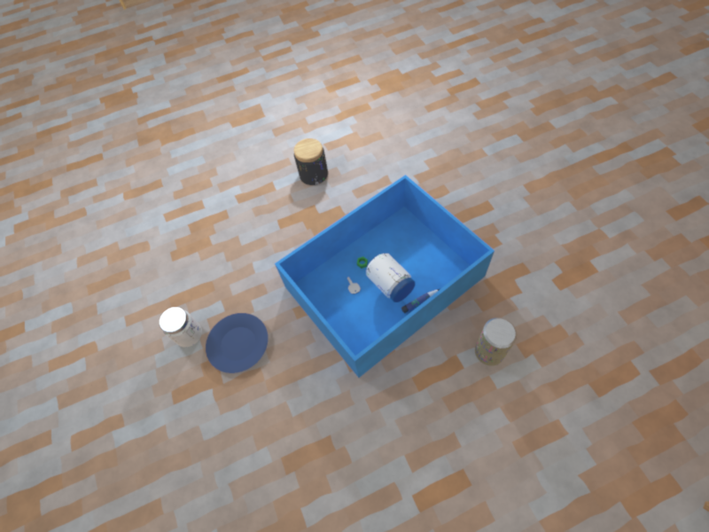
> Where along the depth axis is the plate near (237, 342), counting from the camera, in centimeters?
106.5
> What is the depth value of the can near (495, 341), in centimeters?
89.7
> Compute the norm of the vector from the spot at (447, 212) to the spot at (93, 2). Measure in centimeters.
184.6
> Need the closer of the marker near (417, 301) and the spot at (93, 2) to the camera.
marker near (417, 301)
